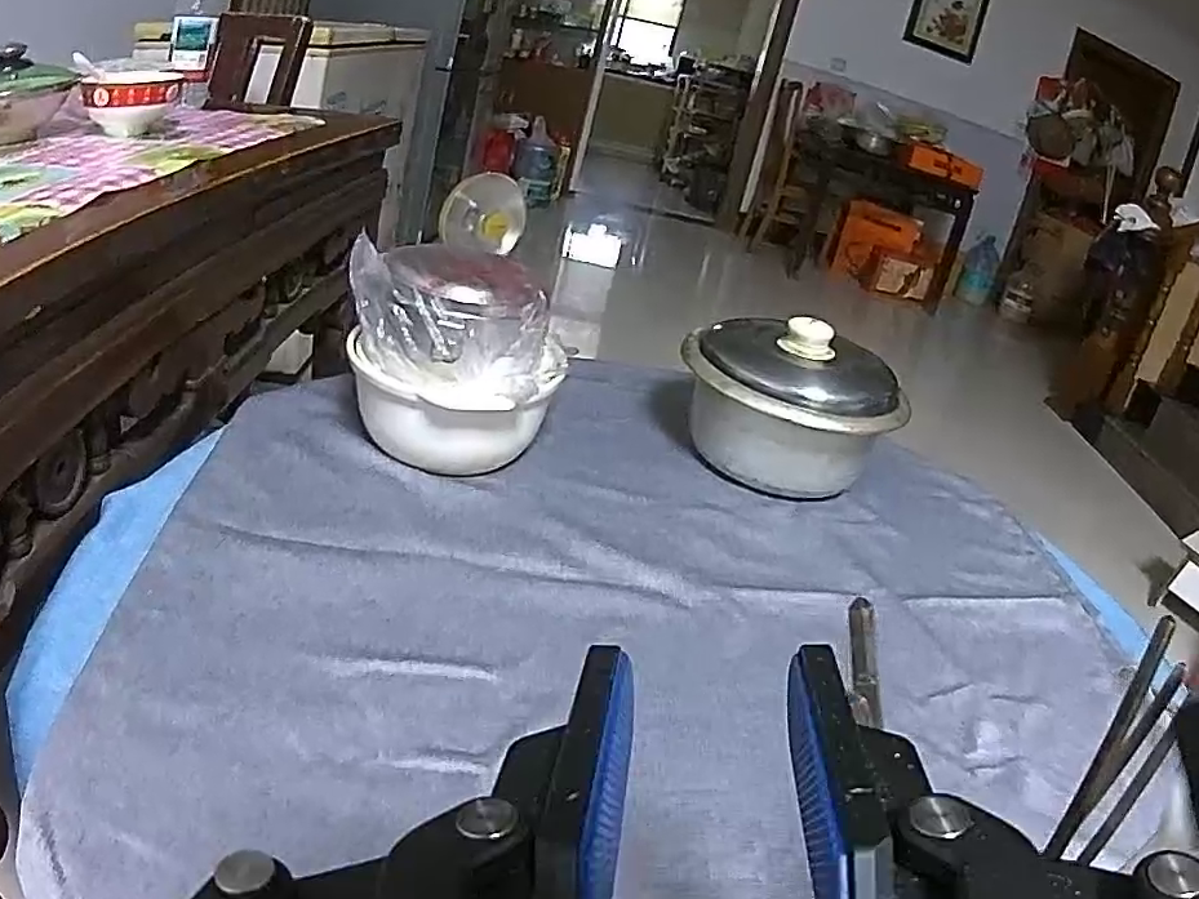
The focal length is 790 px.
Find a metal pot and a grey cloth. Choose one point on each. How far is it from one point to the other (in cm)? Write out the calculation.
Metal pot: at (793, 404), depth: about 66.9 cm
Grey cloth: at (327, 654), depth: about 41.9 cm
Gap in the image plane: about 33.9 cm
Depth gap = 66.9 - 41.9 = 25.0 cm
Straight-line distance = sqrt(gap in the image plane^2 + depth gap^2) = sqrt(33.9^2 + 25.0^2) = 42.1 cm
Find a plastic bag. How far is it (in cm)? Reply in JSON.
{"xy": [456, 323], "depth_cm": 55.2}
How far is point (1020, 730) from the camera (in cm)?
51.5
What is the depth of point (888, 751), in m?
0.094
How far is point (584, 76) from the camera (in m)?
4.279
